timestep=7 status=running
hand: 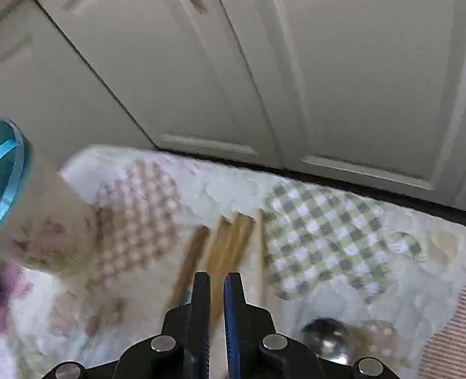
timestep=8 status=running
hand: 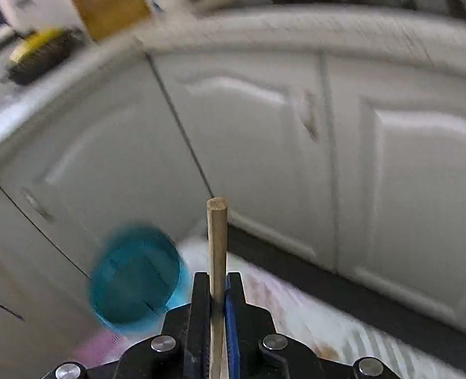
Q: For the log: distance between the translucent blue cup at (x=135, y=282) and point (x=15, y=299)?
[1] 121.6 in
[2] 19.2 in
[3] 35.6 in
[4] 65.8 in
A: [2]
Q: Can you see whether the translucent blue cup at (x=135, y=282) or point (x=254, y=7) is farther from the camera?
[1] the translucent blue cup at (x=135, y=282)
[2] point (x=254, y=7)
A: [2]
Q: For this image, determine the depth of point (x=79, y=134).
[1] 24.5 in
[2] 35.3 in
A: [1]
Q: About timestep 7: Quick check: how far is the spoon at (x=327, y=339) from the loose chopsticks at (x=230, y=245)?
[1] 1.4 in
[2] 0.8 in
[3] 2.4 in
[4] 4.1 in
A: [4]
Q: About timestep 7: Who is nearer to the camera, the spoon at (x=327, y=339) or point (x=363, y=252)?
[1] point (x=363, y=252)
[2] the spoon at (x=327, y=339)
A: [2]
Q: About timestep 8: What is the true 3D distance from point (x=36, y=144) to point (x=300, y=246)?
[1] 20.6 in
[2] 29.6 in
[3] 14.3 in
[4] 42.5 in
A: [2]
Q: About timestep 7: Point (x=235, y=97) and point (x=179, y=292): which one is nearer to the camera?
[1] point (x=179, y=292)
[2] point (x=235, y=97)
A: [1]
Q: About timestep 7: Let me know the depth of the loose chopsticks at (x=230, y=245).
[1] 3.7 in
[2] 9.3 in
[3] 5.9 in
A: [2]
